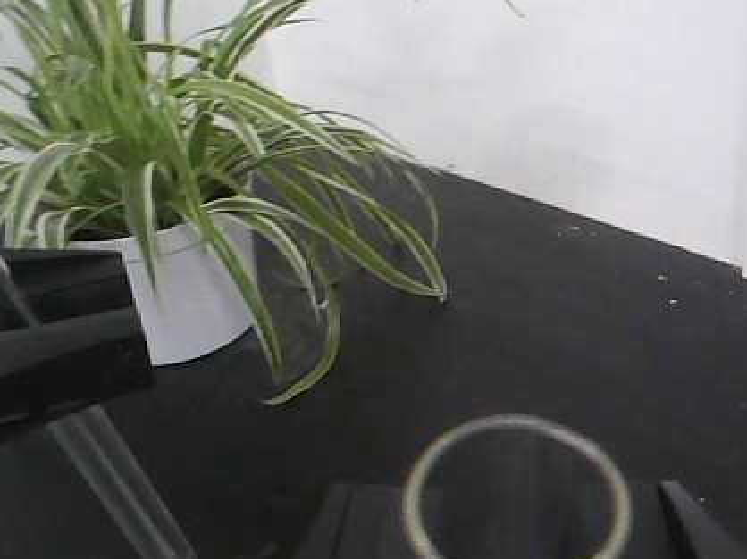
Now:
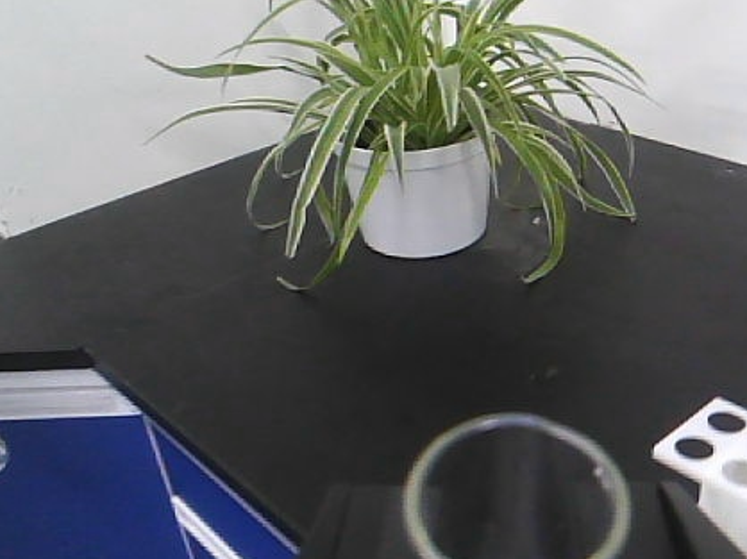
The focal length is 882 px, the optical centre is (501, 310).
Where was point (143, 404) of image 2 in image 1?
out of view
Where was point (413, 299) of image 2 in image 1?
[128, 429]
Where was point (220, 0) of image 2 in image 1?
out of view
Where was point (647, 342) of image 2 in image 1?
hidden
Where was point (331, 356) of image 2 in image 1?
out of view
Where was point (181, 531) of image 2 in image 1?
out of view
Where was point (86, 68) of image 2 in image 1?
out of view
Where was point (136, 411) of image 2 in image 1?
out of view
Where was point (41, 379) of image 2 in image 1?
out of view
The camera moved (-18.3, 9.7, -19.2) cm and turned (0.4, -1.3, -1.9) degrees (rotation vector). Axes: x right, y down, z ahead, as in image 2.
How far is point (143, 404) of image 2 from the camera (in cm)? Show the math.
Same point in image 1: out of view, so can't triangulate
Estimated depth ~ 75.5 cm
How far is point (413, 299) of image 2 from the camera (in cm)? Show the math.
Same point in image 1: (128, 429)
Lens distortion: small
Without the rotation = (128, 429) rotated by (-0.4, 1.3, 1.9) degrees = (147, 422)
Parallax in x = 147 - 413 = -266 px
Pixels from centre = 147 - 501 = -354 px
Depth = (focal length * move right - pixels from centre * move ahead) / parallax = (882 * (-18.3) - (-354) * (-19.2)) / (-266) = (-16140.6 - 6796.8) / (-266) = -22937.4 / (-266) = 86.2 cm
